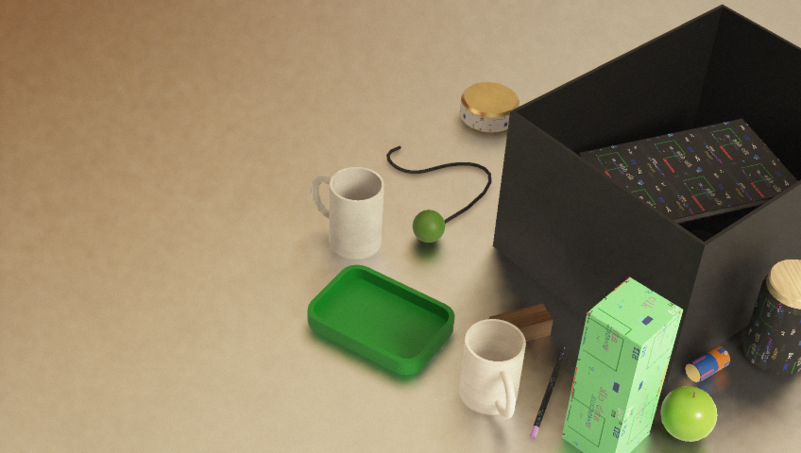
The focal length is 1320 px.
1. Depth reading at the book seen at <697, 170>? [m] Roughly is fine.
1.7
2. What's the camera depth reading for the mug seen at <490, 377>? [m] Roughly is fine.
1.5
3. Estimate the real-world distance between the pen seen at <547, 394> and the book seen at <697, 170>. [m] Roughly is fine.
0.4
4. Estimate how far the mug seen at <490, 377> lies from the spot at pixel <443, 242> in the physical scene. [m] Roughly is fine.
0.3
